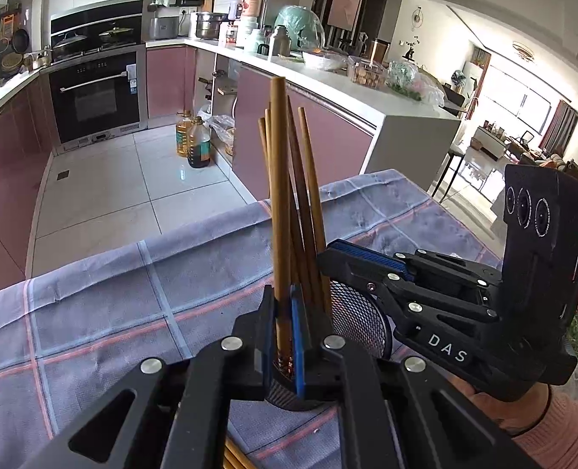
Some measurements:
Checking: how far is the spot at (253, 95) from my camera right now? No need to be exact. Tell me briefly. 41 inches from the camera.
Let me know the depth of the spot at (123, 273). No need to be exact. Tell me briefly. It's about 9 inches away.
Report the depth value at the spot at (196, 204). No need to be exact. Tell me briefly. 55 inches from the camera.
